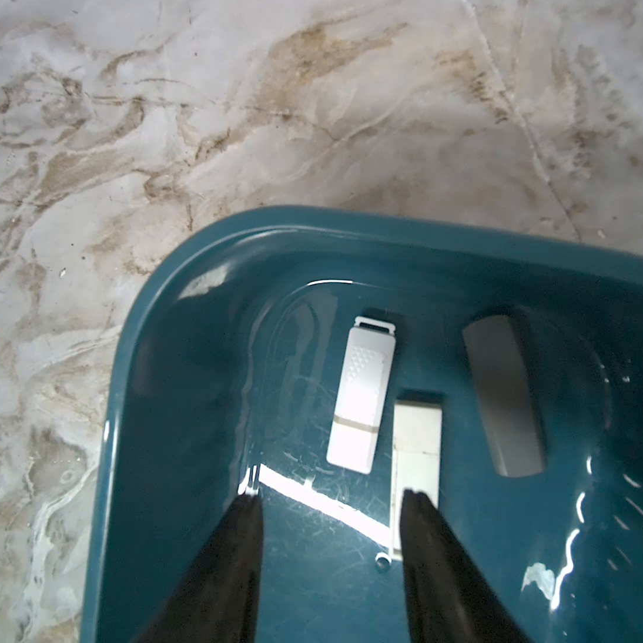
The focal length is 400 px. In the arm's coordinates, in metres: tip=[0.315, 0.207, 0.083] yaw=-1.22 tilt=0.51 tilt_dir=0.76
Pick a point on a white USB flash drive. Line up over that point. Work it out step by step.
White USB flash drive: pixel (370, 345)
Spot straight below the gripper: (368, 432)
Error right in the image ≈ 0.001 m
Error up in the image ≈ 0.031 m
Image right, in the arm's axes = (cos(yaw), sin(yaw)) = (cos(-1.22), sin(-1.22)) = (0.344, -0.939)
Image up, in the arm's axes = (-sin(yaw), cos(yaw)) = (0.939, 0.344)
Move = error right × image right + error up × image up = 0.001 × (0.344, -0.939) + 0.031 × (0.939, 0.344) = (0.029, 0.010) m
Target = tip + move = (0.315, 0.207) + (0.029, 0.010) = (0.344, 0.217) m
Length of the move = √(0.029² + 0.010²) = 0.031 m
Lined up to begin with (within 0.02 m)? 0.031 ≥ 0.02, so no
